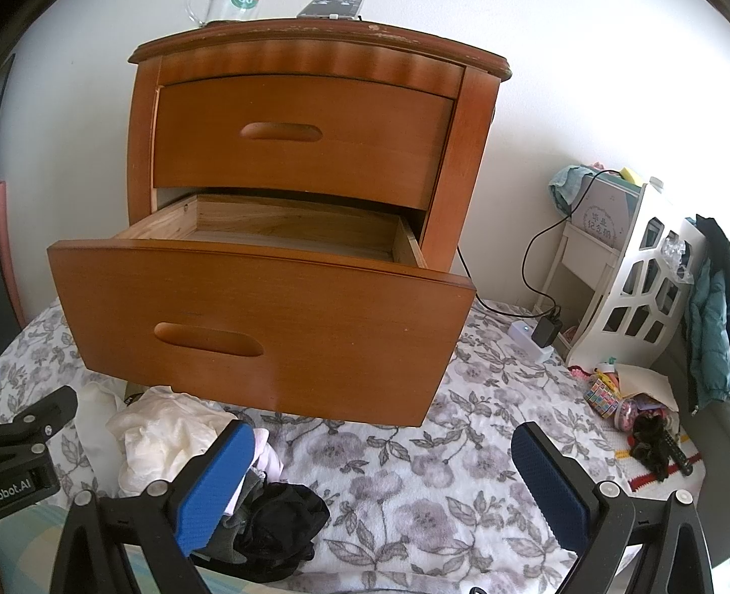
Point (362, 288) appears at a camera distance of 7.7 inches.
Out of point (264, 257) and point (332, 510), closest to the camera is point (264, 257).
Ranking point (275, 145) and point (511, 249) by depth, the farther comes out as point (511, 249).
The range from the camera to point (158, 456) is 6.7 inches.
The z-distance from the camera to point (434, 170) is 13.3 inches.
